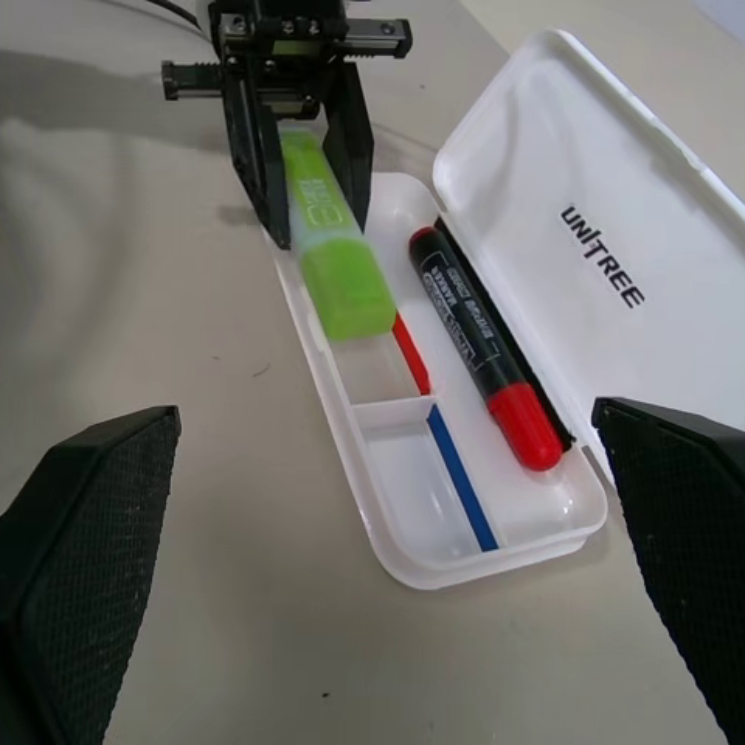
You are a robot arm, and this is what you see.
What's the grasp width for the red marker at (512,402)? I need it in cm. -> ~1.8 centimetres
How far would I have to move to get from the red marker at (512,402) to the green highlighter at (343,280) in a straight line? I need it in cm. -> ~8.3 centimetres
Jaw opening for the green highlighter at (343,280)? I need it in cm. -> ~2.5 centimetres
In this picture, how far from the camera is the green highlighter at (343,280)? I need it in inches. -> ~8.6 inches
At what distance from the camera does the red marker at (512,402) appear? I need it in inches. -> ~9.4 inches
